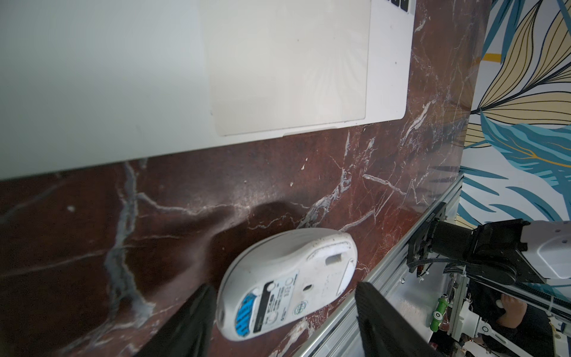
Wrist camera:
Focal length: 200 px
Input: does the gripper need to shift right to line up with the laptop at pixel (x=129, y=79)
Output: No
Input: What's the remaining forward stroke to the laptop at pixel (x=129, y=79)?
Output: 1.9 centimeters
